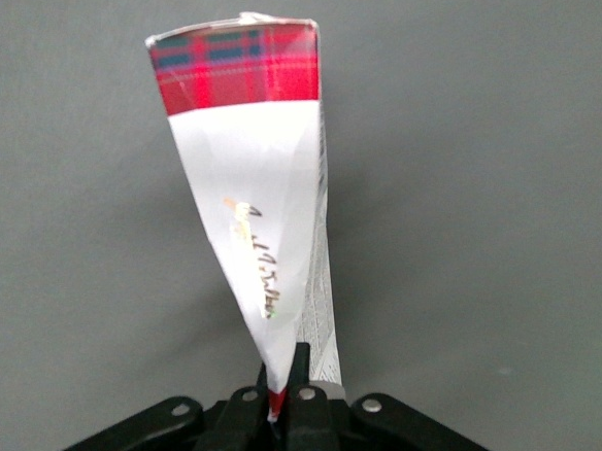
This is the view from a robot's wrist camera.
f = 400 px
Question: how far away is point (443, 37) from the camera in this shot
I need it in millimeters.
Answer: 226 mm.

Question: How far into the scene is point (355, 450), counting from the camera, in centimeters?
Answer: 10.5 cm.

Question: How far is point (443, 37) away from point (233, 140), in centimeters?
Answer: 17.3 cm.

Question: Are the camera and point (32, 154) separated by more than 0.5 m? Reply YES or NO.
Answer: NO.

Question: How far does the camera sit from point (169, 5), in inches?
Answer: 8.0 in.

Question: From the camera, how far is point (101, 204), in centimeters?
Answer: 22.5 cm.

